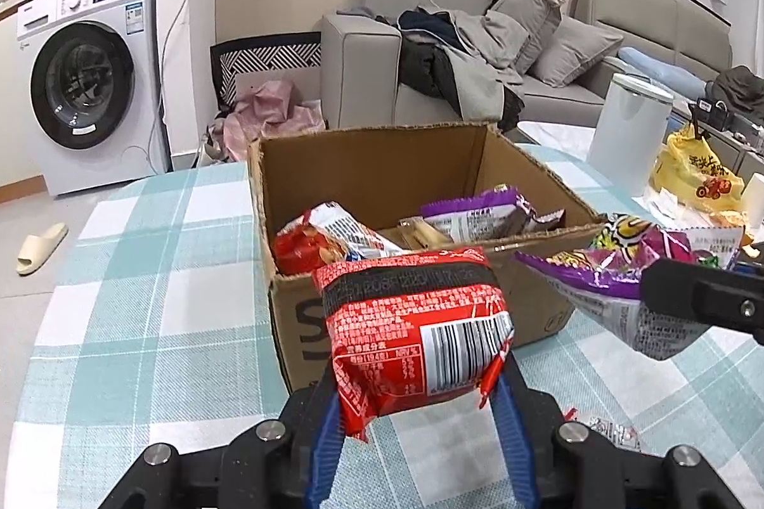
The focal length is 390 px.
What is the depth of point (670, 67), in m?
1.812
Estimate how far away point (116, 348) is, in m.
0.219
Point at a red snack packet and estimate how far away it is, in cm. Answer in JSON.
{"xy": [418, 328], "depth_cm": 10.4}
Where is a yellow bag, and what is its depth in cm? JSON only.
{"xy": [697, 173], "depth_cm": 72.5}
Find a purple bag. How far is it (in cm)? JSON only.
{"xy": [611, 265], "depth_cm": 13.1}
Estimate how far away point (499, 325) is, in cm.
10.9
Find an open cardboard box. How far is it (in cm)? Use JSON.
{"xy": [370, 163], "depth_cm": 30.6}
